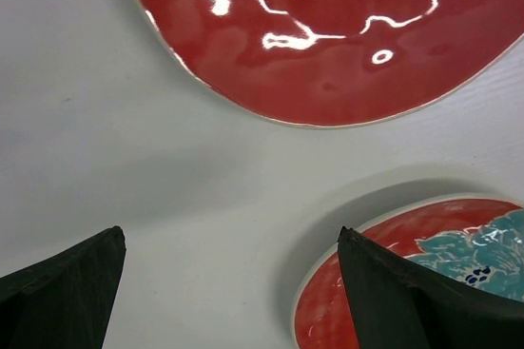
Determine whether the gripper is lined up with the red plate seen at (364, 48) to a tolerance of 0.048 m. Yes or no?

no

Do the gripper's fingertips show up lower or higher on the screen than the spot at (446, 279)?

higher

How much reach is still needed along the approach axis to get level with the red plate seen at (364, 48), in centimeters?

approx. 9.9 cm

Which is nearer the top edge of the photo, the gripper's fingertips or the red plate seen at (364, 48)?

the red plate seen at (364, 48)

